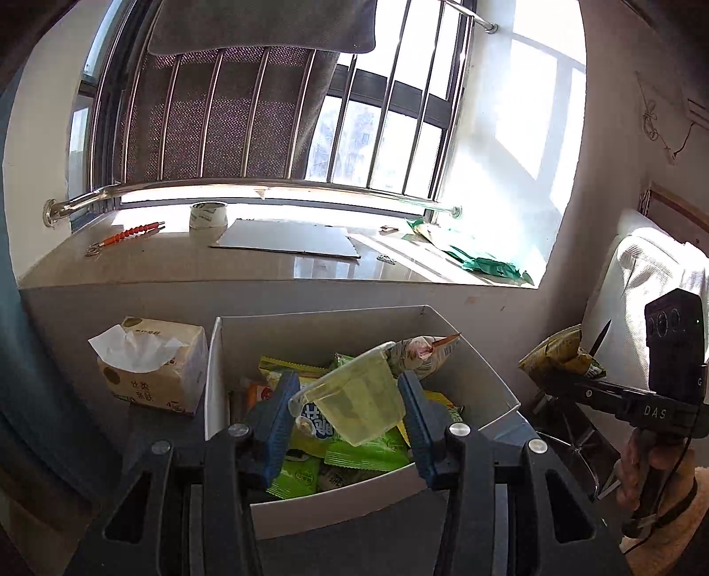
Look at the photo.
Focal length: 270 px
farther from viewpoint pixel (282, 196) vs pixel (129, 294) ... pixel (282, 196)
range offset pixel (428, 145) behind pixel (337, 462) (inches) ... 24.8
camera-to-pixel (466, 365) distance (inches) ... 12.2
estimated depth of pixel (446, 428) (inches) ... 3.1
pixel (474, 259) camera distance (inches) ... 23.3
